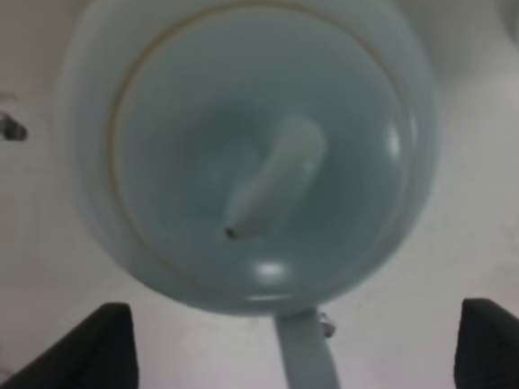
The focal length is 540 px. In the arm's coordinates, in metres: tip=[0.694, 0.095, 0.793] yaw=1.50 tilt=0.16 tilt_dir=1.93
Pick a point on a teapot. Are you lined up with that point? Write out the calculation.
Teapot: at (251, 142)
Where the gripper would land: (308, 314)
Error right in the image: about -0.013 m
Error up in the image: about 0.048 m
Image right, in the arm's axes = (cos(yaw), sin(yaw)) = (cos(1.50), sin(1.50)) = (0.071, 0.997)
Image up, in the arm's axes = (-sin(yaw), cos(yaw)) = (-0.997, 0.071)
Move = error right * image right + error up * image up = -0.013 * (0.071, 0.997) + 0.048 * (-0.997, 0.071) = (-0.049, -0.010) m
Goal = tip + move = (0.694, 0.095) + (-0.049, -0.010) = (0.645, 0.085) m
Distance to move = sqrt((-0.049)^2 + (-0.010)^2) = 0.050 m
Lined up (within 0.02 m)? 0.050 >= 0.02, so no
